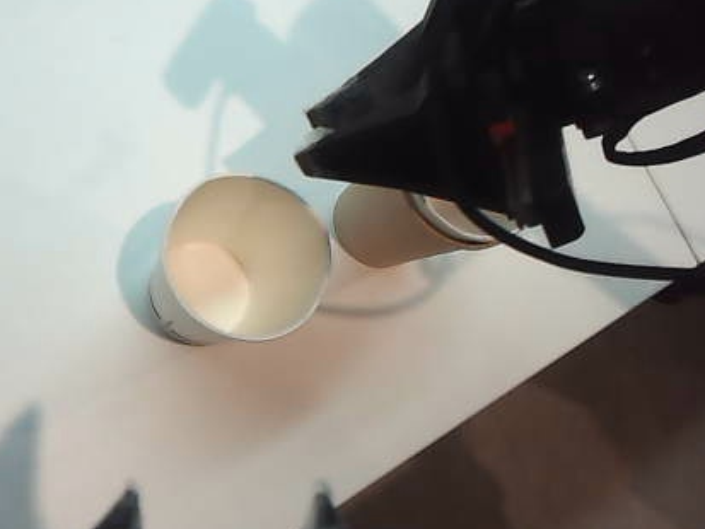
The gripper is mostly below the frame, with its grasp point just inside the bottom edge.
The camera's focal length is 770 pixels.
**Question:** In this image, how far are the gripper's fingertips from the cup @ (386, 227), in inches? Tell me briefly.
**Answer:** About 11.7 in.

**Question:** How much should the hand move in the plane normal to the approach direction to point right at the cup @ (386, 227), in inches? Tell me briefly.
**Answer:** Go 1.9 in right and 4.5 in down.

